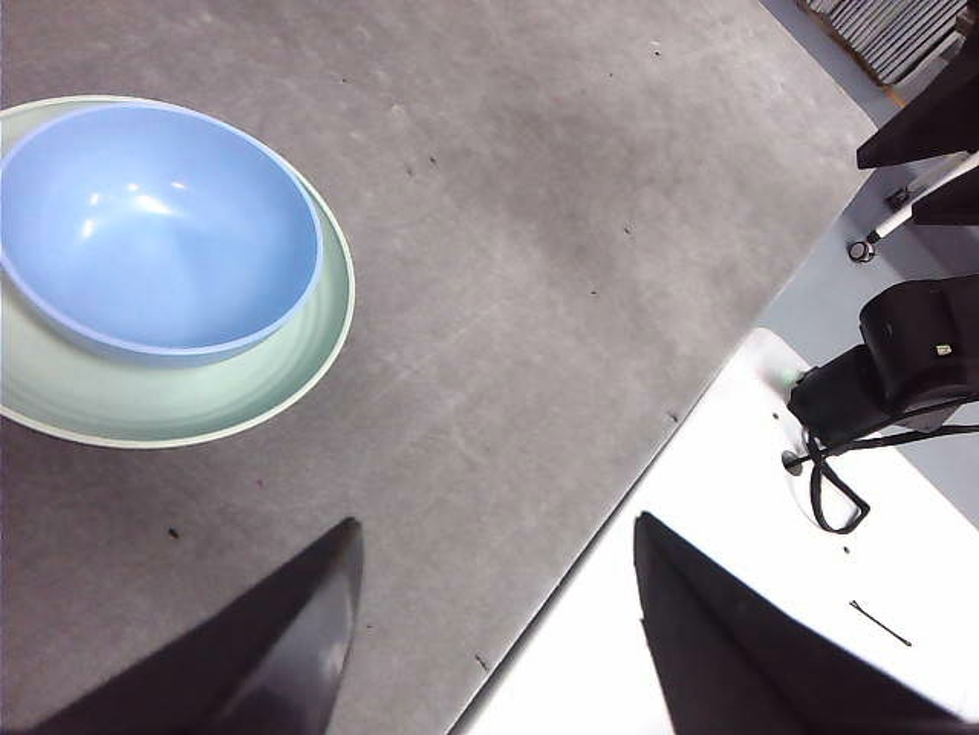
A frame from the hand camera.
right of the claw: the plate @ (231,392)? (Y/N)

N

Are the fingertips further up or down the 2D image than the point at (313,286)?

down

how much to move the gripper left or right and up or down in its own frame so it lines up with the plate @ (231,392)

left 5.2 inches, down 2.3 inches

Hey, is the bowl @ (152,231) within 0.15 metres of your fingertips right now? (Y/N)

N

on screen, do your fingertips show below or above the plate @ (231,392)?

below

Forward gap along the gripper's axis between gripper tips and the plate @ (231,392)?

8.2 inches

